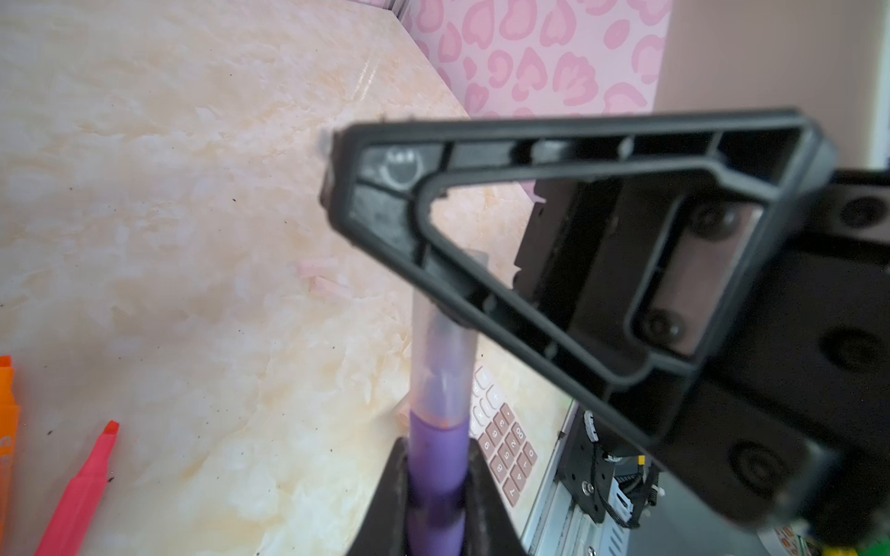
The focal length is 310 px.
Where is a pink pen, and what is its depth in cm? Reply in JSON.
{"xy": [69, 524], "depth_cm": 15.3}
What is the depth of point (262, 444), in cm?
21.8
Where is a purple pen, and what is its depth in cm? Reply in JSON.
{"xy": [431, 522], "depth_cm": 6.7}
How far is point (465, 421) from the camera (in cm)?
7.0
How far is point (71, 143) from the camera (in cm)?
23.1
